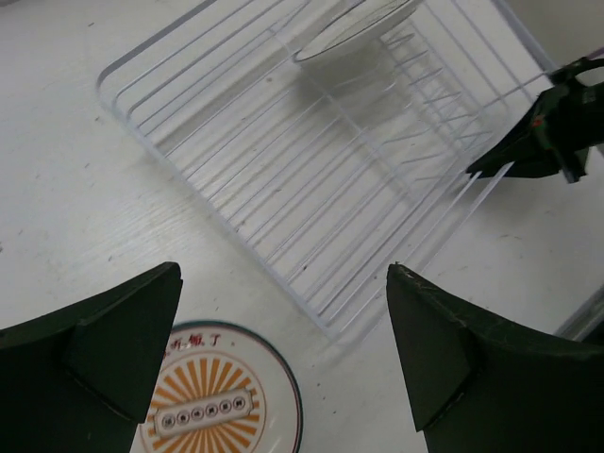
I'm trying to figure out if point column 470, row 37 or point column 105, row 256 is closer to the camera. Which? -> Point column 105, row 256.
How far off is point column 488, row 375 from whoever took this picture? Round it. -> 7 cm.
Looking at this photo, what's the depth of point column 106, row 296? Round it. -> 10 cm.
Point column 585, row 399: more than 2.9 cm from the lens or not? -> Yes.
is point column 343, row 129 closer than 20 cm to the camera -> No.
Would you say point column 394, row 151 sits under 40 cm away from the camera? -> No.
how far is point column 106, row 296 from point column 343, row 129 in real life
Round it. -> 42 cm.
